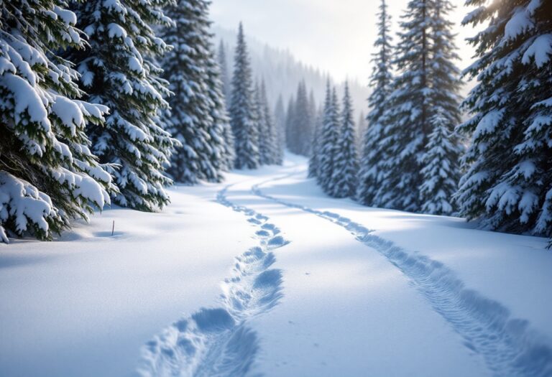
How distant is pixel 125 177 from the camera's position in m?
9.50

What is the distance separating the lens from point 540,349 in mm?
2969

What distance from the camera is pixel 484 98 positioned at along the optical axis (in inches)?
357

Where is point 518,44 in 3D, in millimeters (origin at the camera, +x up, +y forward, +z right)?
(4302, 8758, 7224)

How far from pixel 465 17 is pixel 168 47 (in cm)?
1016

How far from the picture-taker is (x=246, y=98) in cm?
4203

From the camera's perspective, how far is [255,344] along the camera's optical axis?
3.26 m

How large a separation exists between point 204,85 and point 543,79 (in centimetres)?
2057

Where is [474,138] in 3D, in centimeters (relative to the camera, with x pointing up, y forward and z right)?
(148, 879, 594)

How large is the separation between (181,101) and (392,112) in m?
14.9

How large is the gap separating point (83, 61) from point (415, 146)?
55.3 ft

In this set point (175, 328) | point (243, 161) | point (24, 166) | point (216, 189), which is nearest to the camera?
point (175, 328)

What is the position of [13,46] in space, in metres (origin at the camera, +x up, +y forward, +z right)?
(2.39, 4.94, -4.41)

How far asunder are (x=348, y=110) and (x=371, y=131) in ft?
32.1

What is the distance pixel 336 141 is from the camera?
3328 centimetres

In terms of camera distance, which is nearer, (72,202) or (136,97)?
(72,202)

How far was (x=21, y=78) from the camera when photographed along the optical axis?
4.62 m

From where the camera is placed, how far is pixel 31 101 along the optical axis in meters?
4.61

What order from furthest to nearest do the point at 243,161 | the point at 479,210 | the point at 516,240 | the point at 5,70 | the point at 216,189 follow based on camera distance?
1. the point at 243,161
2. the point at 216,189
3. the point at 479,210
4. the point at 516,240
5. the point at 5,70

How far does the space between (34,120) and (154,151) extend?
18.4 feet

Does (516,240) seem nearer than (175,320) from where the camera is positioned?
No

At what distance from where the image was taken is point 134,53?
9.41m

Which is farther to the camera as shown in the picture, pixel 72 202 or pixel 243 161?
pixel 243 161
